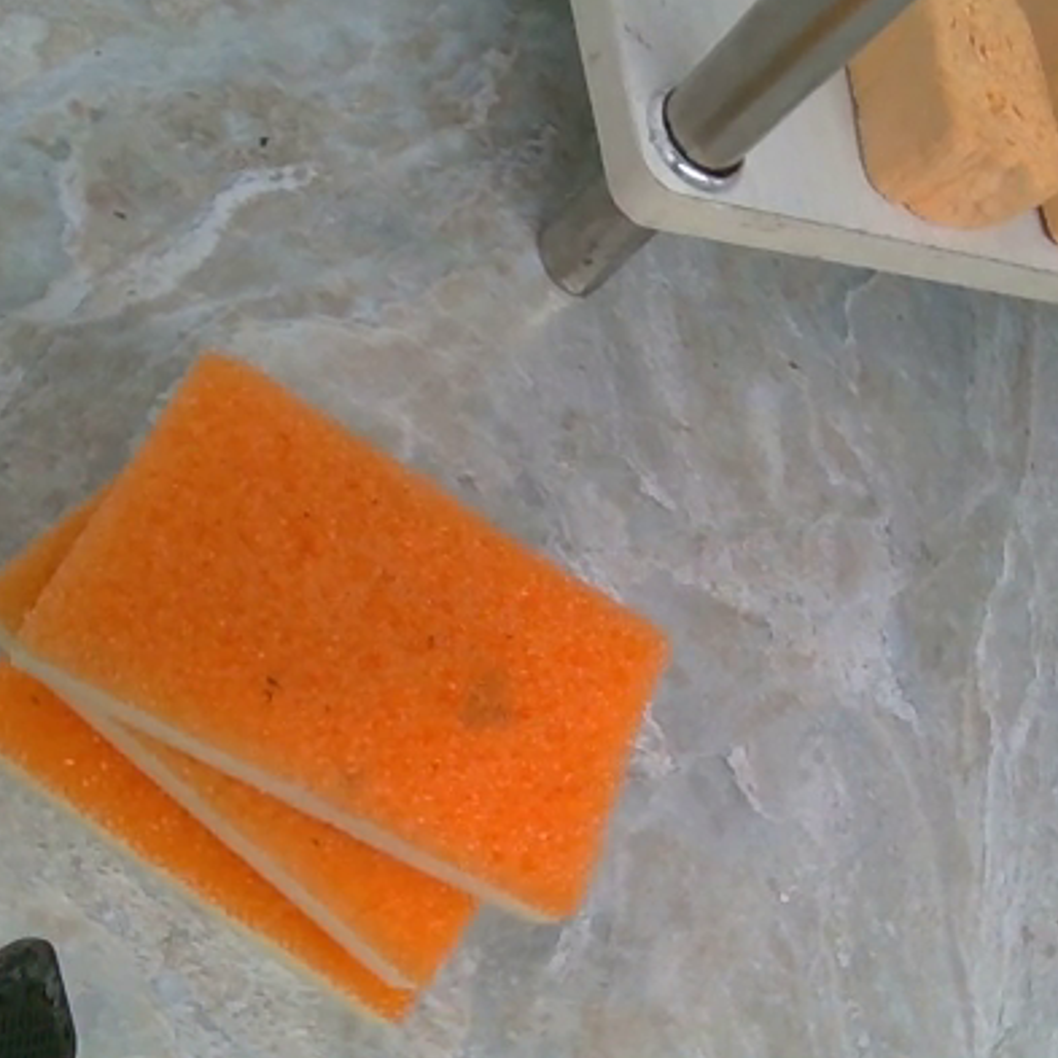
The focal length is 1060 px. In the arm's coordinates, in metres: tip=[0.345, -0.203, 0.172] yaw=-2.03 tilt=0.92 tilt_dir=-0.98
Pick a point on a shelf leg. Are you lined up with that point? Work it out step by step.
Shelf leg: at (795, 39)
Going straight down, the gripper lands at: (170, 962)
Error right in the picture ≈ 0.095 m
Error up in the picture ≈ 0.201 m
Picture right, in the arm's axes = (cos(yaw), sin(yaw)) = (cos(-2.03), sin(-2.03)) = (-0.443, -0.896)
Picture up, in the arm's axes = (-sin(yaw), cos(yaw)) = (0.896, -0.443)
Move = error right * picture right + error up * picture up = 0.095 * (-0.443, -0.896) + 0.201 * (0.896, -0.443) = (0.138, -0.174) m
Target = tip + move = (0.345, -0.203) + (0.138, -0.174) = (0.483, -0.377) m
Distance to move = sqrt(0.138^2 + (-0.174)^2) = 0.222 m
Lined up (within 0.02 m)? 0.222 >= 0.02, so no
